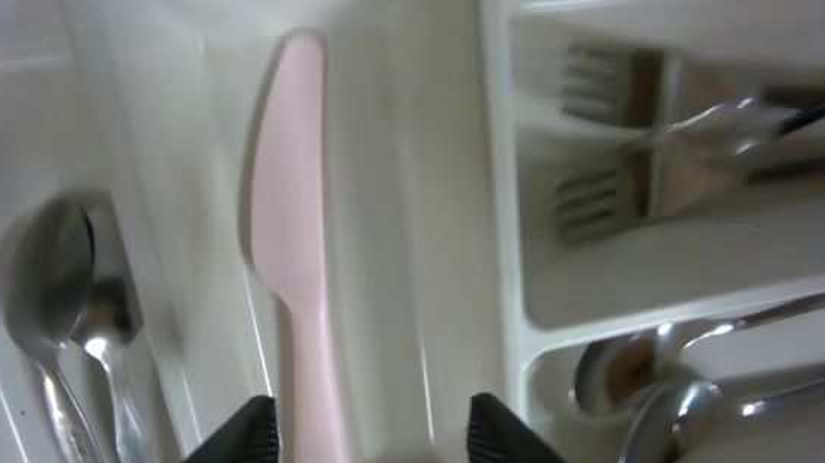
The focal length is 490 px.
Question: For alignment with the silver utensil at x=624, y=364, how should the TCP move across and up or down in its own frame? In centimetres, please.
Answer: Right by 8.6 cm, down by 3.7 cm.

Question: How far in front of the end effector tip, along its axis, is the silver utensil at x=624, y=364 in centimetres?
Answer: Roughly 6.2 cm.

